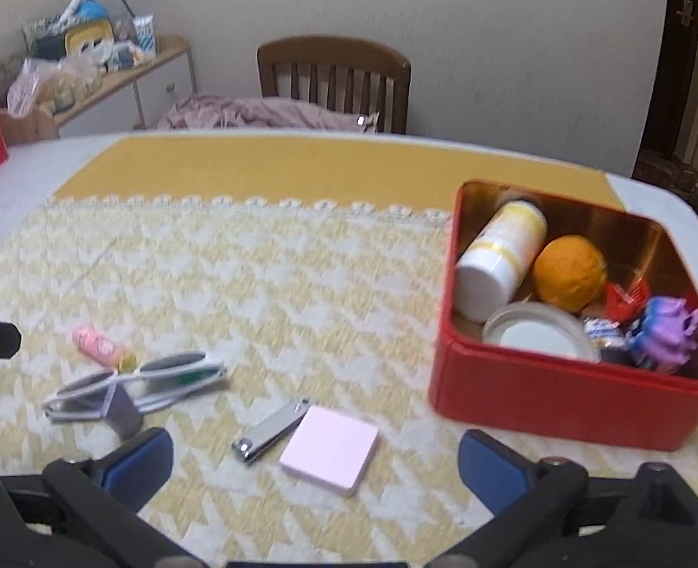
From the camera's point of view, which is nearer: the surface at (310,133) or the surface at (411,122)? the surface at (310,133)
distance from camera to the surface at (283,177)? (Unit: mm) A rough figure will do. 494 mm
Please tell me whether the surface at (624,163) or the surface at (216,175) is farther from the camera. the surface at (624,163)
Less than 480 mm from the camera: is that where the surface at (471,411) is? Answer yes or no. yes
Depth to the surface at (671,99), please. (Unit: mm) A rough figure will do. 2298 mm
